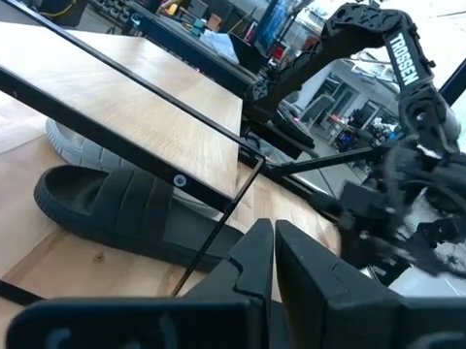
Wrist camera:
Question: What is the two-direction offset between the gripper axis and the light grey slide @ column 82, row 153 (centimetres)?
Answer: In the gripper frame, pointing the fingers straight at the light grey slide @ column 82, row 153 calls for a shift of 17.5cm to the left and 3.0cm down.

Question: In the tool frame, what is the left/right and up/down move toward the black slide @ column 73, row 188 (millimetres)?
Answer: In the gripper's own frame, pointing the fingers straight at the black slide @ column 73, row 188 calls for a shift of 164mm to the left and 49mm down.

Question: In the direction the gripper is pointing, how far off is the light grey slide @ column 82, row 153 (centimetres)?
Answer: Looks like 20.6cm.

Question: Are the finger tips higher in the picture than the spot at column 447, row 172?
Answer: No.

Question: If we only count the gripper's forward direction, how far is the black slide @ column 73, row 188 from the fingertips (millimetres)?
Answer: Close to 161mm.

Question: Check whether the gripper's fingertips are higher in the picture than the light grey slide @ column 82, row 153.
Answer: No.

